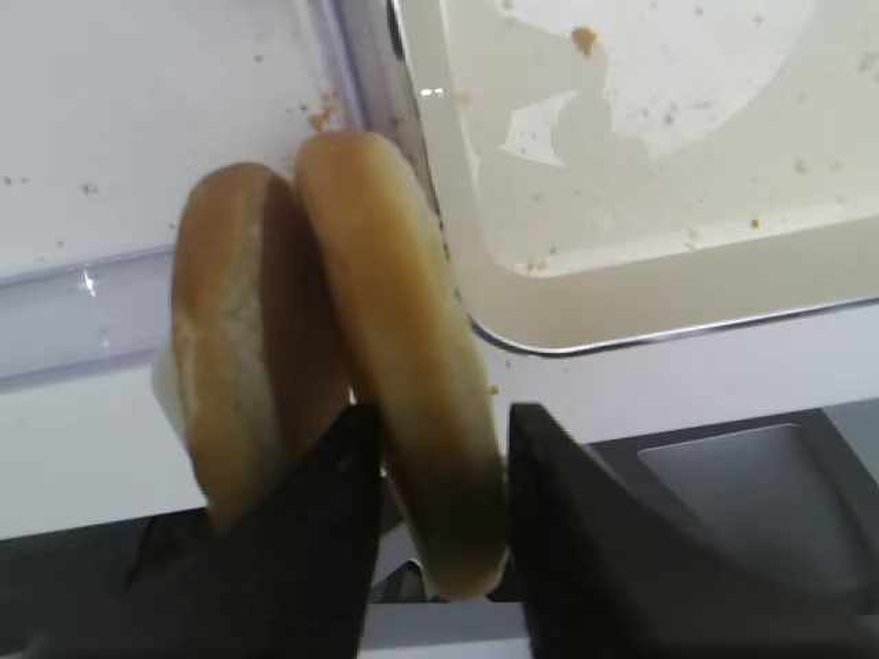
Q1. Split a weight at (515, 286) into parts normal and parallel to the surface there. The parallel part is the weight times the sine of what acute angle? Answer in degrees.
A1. 68

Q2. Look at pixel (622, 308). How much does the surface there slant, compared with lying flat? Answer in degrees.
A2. 76

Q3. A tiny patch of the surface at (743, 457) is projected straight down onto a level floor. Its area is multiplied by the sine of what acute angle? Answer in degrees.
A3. 13

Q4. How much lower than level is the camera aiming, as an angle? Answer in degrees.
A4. 55

